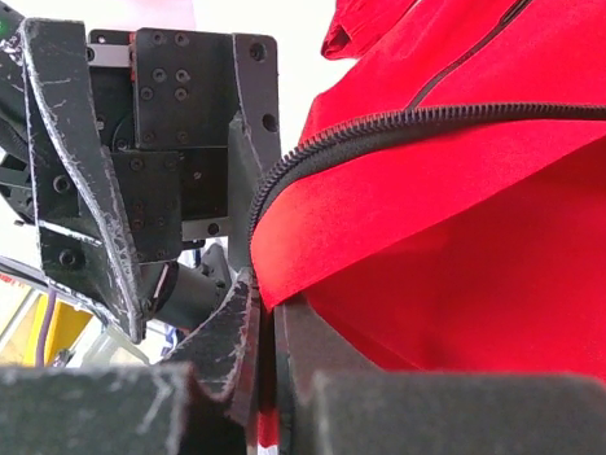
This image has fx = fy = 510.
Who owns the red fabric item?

The photo can't tell me who owns it.

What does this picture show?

It shows a close view of black robot grippers handling a red fabric item with a black zipper.

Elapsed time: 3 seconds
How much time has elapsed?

3 seconds have elapsed.

What is the range offset of the point at <184, 101> behind the point at <332, 315>? (Unit: metres) A rough figure will do.

0.07 metres.

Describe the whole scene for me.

Black gripper jaws at the bottom of the view are pinching the edge of a bright red piece of fabric with a black zipper along it. Another scuffed black robotic gripper is on the left, over a pale white surface. A bit of something yellow shows in the lower left corner.

